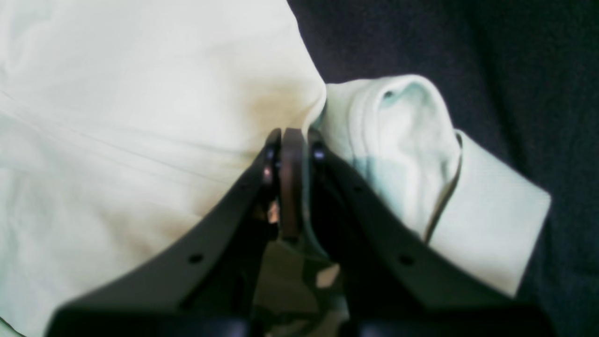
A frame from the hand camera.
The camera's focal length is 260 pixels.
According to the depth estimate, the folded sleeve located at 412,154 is 107 mm from the camera.
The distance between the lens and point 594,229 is 110 mm.
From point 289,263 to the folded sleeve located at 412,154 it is 72 mm.
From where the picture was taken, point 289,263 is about 117 mm away.
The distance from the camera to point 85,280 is 144 mm.
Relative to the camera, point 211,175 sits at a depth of 137 mm.
